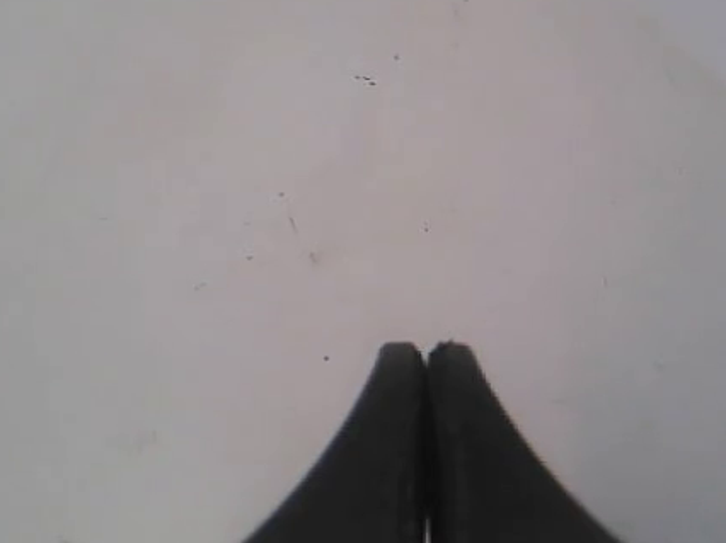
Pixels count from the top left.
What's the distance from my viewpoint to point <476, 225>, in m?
Close to 0.28 m.
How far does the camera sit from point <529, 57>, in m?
The camera is 0.32 m from point <529, 57>.
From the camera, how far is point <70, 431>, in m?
Estimated at 0.26 m.
